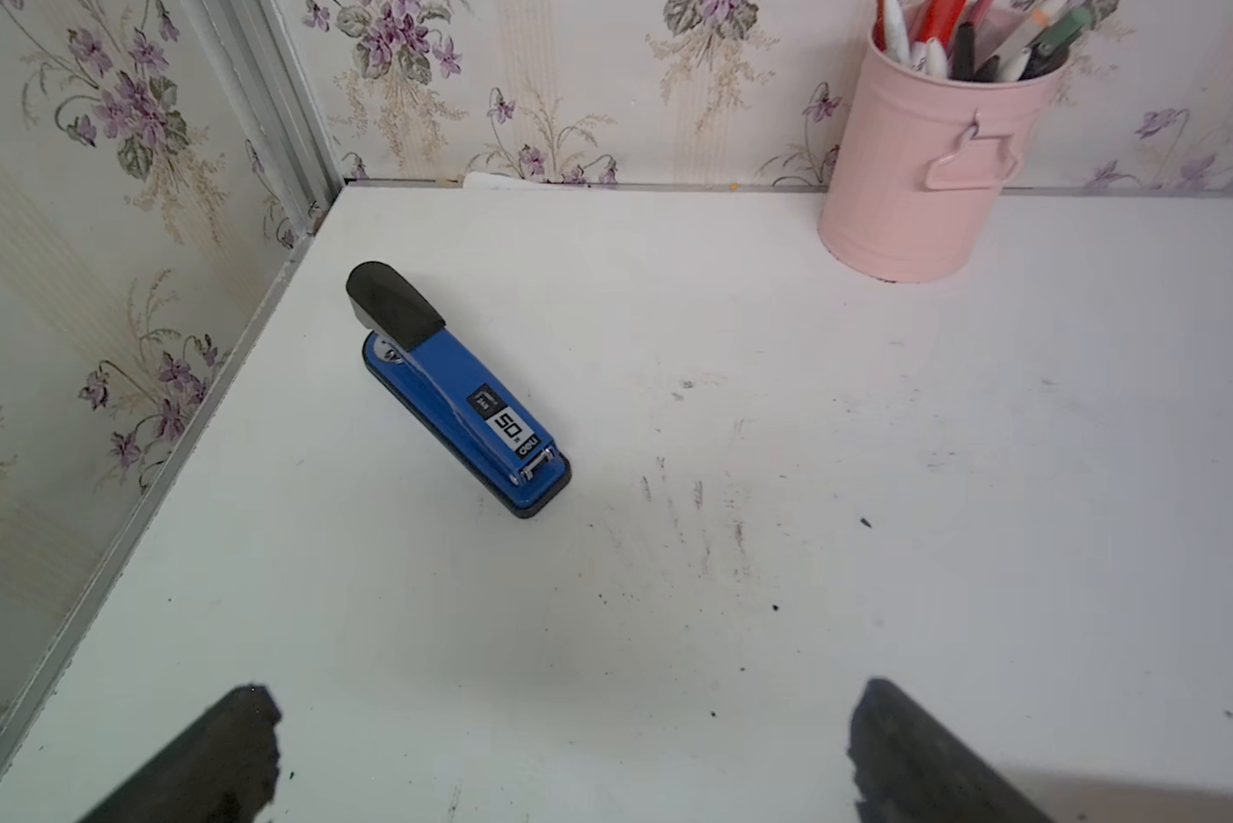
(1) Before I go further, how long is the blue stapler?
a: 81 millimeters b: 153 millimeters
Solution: b
